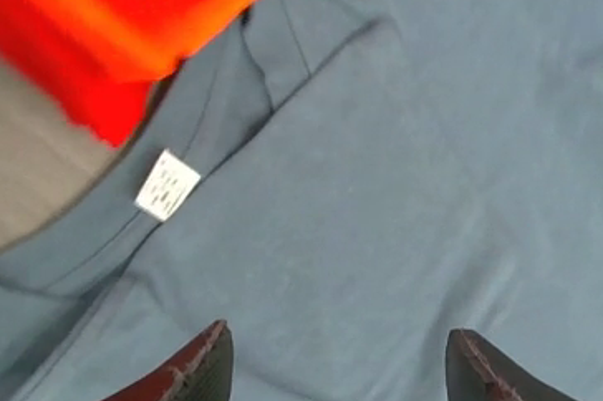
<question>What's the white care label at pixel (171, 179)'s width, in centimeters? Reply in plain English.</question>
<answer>A gripper closing on the white care label at pixel (171, 179) needs an opening of about 1.8 cm.</answer>
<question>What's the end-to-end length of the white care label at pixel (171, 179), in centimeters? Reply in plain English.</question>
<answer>Physically, the white care label at pixel (171, 179) is about 2.7 cm in length.</answer>
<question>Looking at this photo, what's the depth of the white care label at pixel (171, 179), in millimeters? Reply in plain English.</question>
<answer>The distance from the camera to the white care label at pixel (171, 179) is 290 mm.</answer>
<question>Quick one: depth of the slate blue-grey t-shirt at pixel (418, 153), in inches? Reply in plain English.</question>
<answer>Relative to the camera, the slate blue-grey t-shirt at pixel (418, 153) sits at a depth of 14.6 in.</answer>
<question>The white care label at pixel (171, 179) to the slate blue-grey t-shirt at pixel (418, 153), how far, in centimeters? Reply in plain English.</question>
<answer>The distance from the white care label at pixel (171, 179) to the slate blue-grey t-shirt at pixel (418, 153) is 14.4 cm.</answer>
